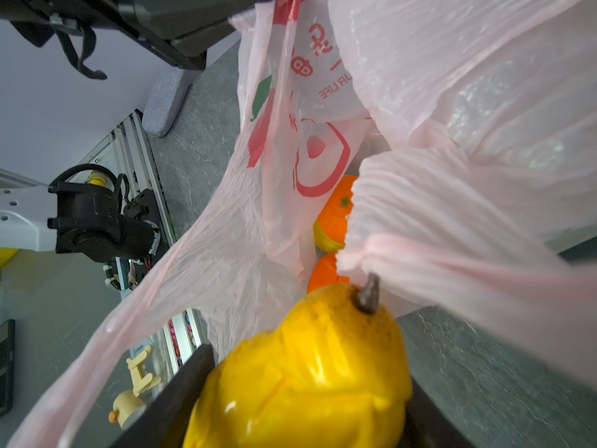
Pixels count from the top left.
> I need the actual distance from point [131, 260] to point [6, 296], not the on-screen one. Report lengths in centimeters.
About 41.1 centimeters
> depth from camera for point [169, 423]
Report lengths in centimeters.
About 6.2 centimeters
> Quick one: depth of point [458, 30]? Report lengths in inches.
About 2.7 inches
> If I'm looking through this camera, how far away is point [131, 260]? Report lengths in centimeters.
About 43.5 centimeters
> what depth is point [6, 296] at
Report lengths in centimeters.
About 56.0 centimeters
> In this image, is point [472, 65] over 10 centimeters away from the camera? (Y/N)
N
